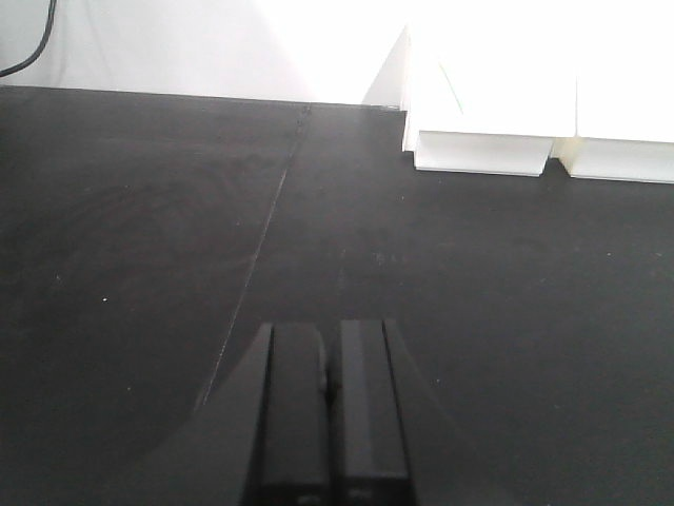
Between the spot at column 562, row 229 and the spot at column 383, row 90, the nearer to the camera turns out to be the spot at column 562, row 229.
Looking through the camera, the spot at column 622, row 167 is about 52 centimeters away.
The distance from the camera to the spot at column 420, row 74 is 52 centimeters.
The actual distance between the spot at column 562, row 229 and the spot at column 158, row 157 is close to 41 centimeters.
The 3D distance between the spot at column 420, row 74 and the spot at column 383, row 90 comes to 20 centimeters.
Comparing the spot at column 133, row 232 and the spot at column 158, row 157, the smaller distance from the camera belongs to the spot at column 133, row 232.
